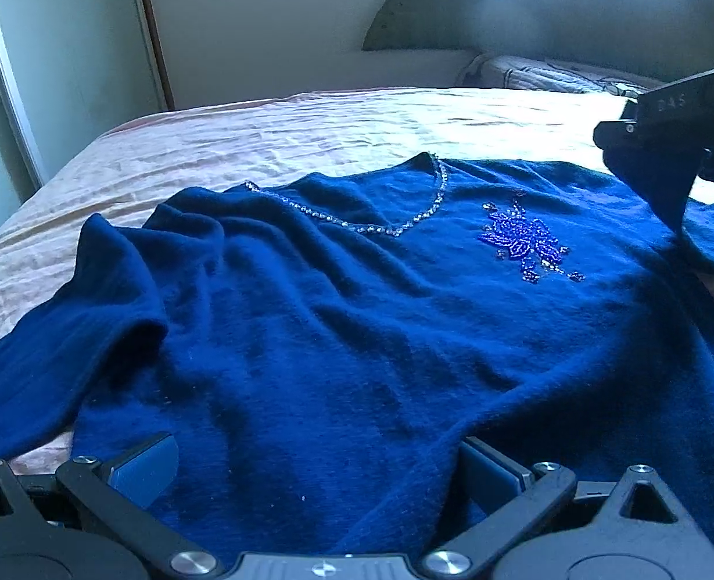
At what distance from the camera does the spot at pixel [482, 391] appear (millimeters)? Digits only.
202
Give me the range from the camera to the spot at pixel [96, 54]. I need it in millimeters. Digits only.
973
how much further is the spot at pixel [419, 233] than the spot at pixel [204, 476] from the cam
I need it in millimeters. Digits only.
155
